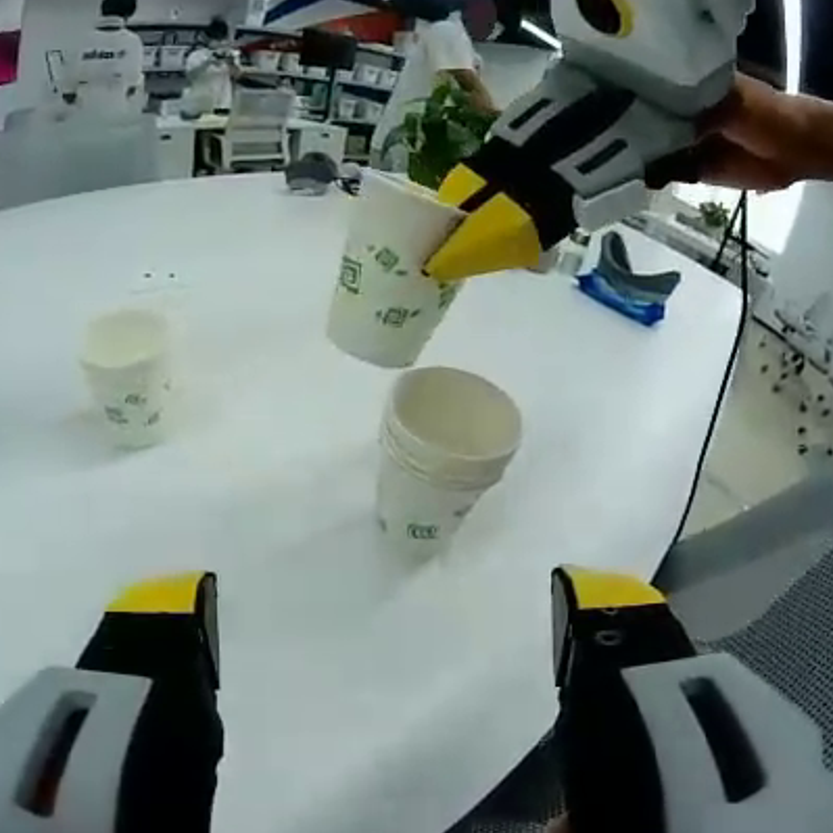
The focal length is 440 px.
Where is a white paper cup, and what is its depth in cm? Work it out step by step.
Location: (451, 422)
Opposite edges: (395, 539), (476, 377)
Size in the image = sqrt((476 - 395)^2 + (539 - 377)^2) = 181 px
Actual size ≈ 11.0 cm
Distance = focal length * actual size / size in the image = 440 * 11.0 / 181 = 26.7 cm
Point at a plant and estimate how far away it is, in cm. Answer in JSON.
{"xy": [439, 134], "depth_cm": 70.5}
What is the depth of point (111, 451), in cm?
28.4
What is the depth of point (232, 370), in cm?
39.3
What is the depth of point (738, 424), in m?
2.073
